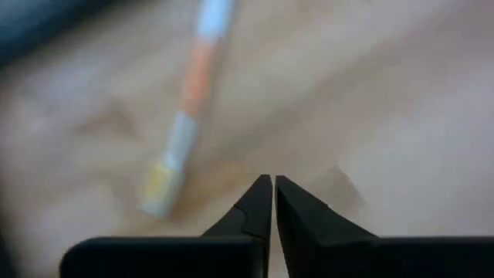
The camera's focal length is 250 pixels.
Q1. What is the remaining forward travel for the fingers to reach the orange-and-white toothbrush at (186,110)? Measure in inches. Digits only.
A1. 2.5

Q2. which direction should the robot hand go, and how much, to face the orange-and-white toothbrush at (186,110) straight on
Measure in inches.
A2. 2.0 left; 0.7 up

